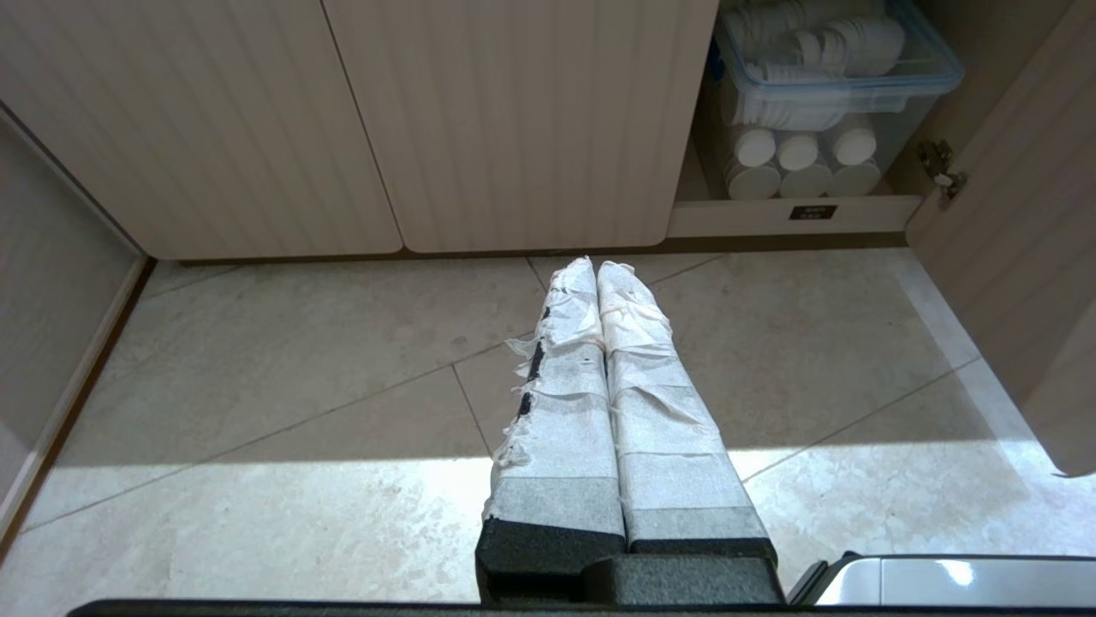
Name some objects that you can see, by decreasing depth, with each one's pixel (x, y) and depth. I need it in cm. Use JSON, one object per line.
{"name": "white plastic bottle", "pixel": [795, 151], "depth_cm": 84.9}
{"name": "white plastic bottle", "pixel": [752, 146], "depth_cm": 83.9}
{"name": "white plastic bottle", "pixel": [852, 141], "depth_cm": 83.5}
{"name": "clear plastic storage box", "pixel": [838, 72], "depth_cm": 81.7}
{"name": "beige wooden cabinet", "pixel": [491, 125], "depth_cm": 71.7}
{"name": "beige wooden cabinet", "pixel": [205, 129], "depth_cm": 70.7}

